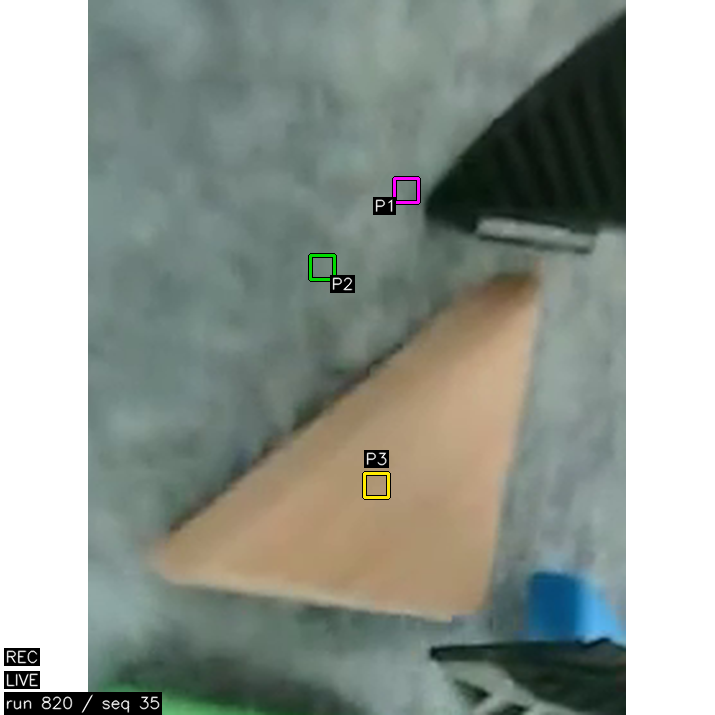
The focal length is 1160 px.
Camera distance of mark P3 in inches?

3.9 in

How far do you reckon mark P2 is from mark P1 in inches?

0.5 in

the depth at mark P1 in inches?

4.4 in

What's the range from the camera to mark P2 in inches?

4.1 in

